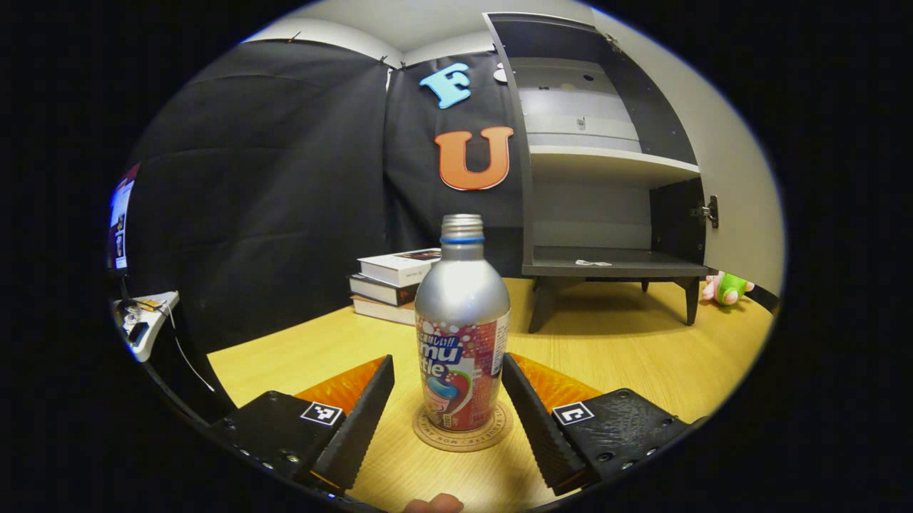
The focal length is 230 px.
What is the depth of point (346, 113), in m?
0.688
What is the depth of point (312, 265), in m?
0.702
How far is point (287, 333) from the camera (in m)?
0.326
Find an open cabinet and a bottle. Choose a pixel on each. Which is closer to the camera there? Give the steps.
Open cabinet: at (607, 267), depth ≈ 31.2 cm
Bottle: at (461, 323), depth ≈ 11.7 cm
Compare the depths: 11.7 < 31.2
Answer: bottle
